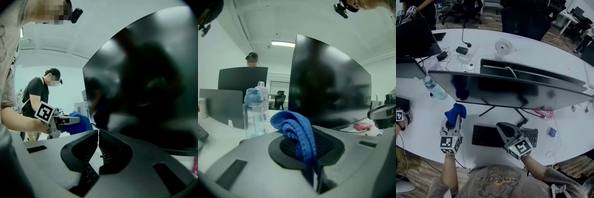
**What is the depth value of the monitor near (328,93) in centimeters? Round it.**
19

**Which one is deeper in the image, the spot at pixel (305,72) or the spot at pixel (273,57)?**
spot at pixel (273,57)

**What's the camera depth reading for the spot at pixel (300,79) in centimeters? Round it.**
17

